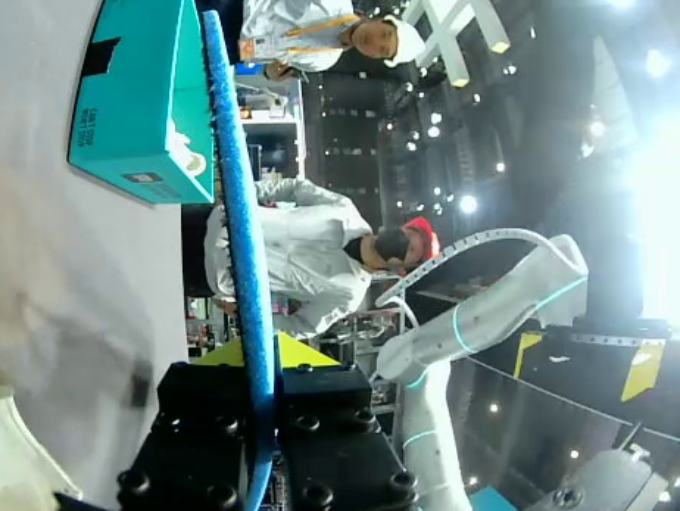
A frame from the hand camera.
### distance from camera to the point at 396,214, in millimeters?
Approximately 6857 mm.

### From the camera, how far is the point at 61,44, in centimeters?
The camera is 18.5 cm from the point at 61,44.

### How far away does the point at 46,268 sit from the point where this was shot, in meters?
About 0.223 m.

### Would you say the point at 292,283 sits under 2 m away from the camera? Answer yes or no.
yes

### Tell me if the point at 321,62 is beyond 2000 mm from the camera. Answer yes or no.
no

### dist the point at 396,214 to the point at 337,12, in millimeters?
Straight line: 5939 mm.

